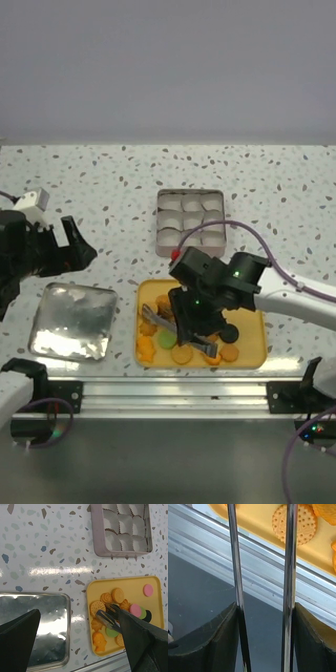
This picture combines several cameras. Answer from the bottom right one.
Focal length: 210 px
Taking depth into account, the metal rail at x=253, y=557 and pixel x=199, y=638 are 20.5 cm apart.
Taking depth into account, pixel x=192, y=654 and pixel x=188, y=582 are 32.2 cm apart.
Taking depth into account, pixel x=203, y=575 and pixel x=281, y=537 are 15.8 cm apart.
